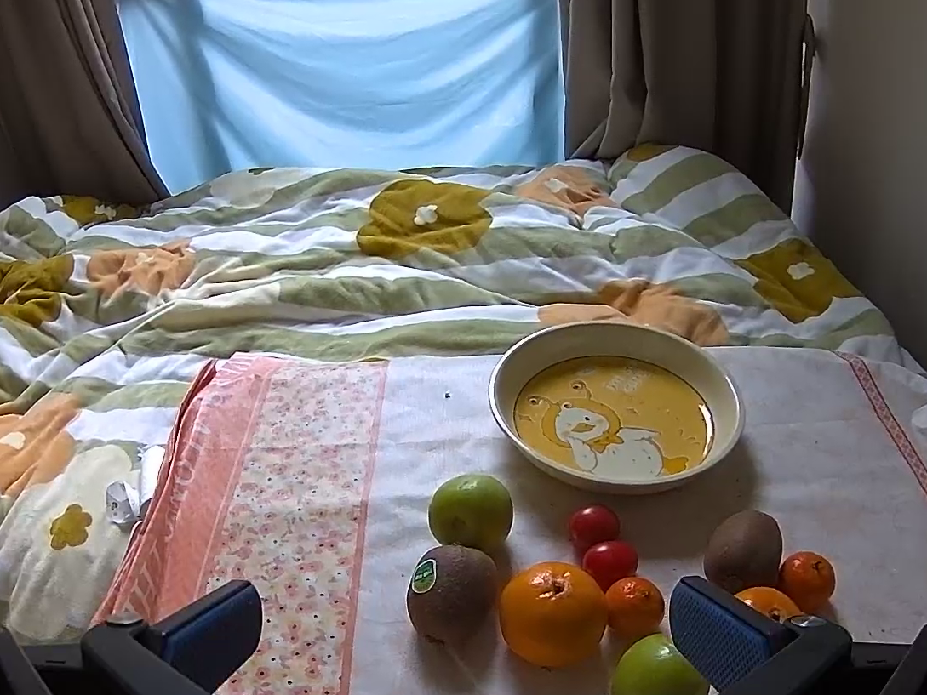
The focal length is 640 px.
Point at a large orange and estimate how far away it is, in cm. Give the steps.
Position in the image: (552, 608)
Edge pixels: (499, 614), (607, 614)
Apparent span = 607 - 499 = 108 px
True span ≈ 6.1 cm
Distance = focal length × true span / apparent span = 640 × 6.1 / 108 = 36.1 cm
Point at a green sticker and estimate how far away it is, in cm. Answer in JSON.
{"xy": [425, 573], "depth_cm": 36.5}
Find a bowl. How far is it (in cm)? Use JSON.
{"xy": [600, 451], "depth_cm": 47.5}
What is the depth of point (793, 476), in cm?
45.1
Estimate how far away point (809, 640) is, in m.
0.088
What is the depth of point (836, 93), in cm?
113.3
